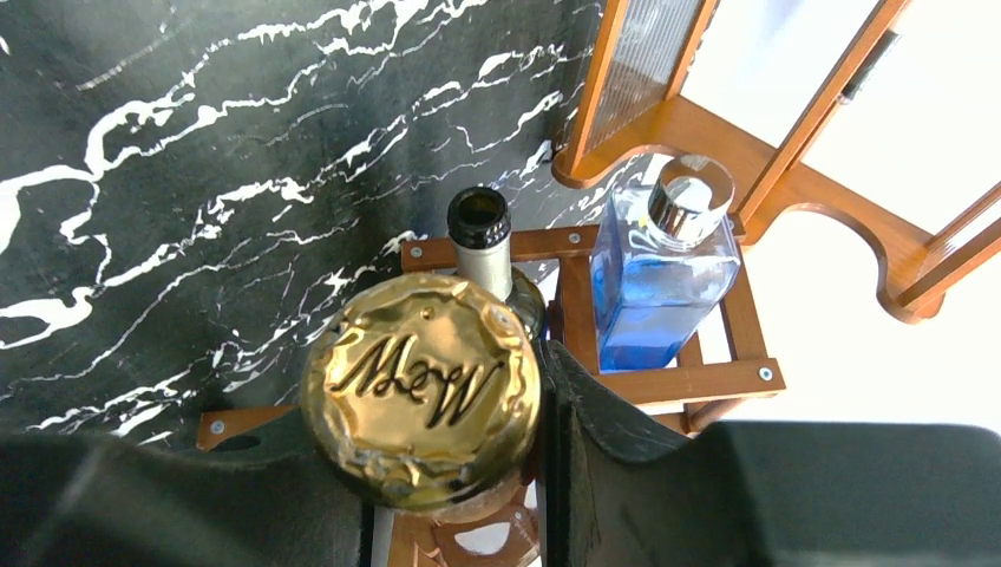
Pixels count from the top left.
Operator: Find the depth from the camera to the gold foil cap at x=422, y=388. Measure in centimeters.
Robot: 7.2 cm
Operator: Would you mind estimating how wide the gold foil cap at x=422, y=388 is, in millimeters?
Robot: 34 mm
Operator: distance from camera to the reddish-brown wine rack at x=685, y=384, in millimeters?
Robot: 300 mm
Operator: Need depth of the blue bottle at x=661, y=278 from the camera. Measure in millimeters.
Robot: 272 mm
